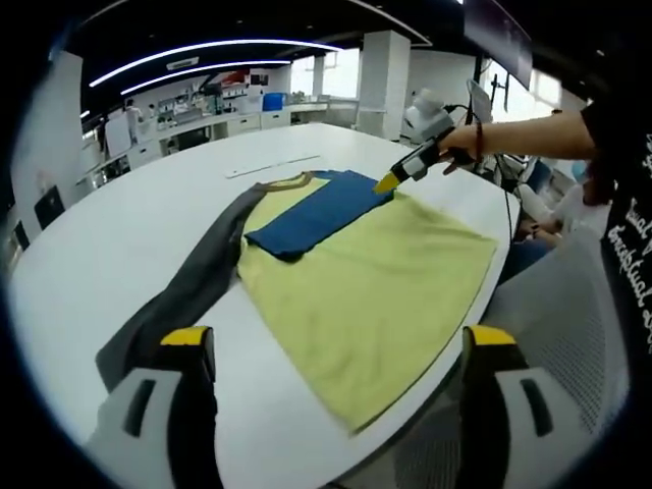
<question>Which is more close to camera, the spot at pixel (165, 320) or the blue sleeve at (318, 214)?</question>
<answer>spot at pixel (165, 320)</answer>
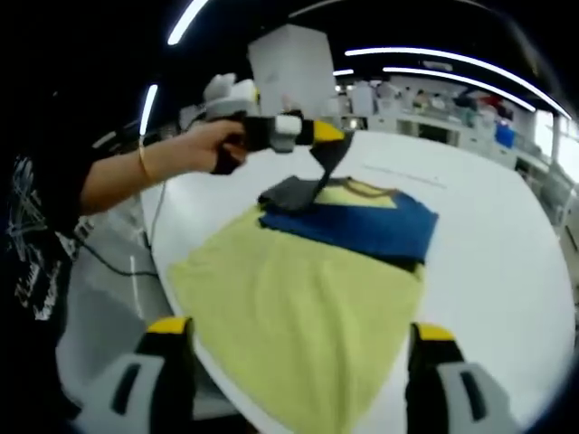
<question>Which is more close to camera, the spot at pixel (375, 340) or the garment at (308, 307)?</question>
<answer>spot at pixel (375, 340)</answer>
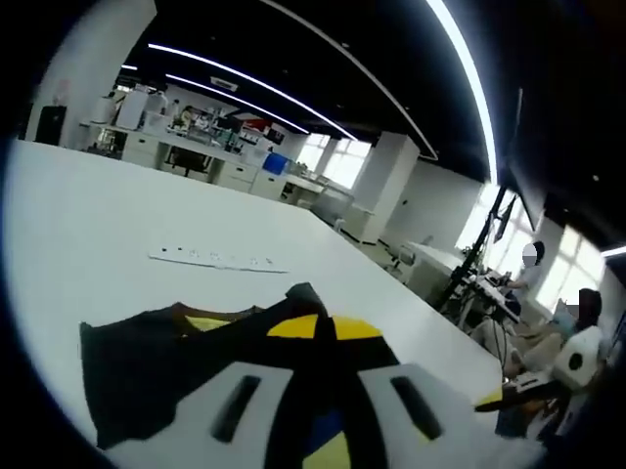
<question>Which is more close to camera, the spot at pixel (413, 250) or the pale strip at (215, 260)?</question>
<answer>pale strip at (215, 260)</answer>
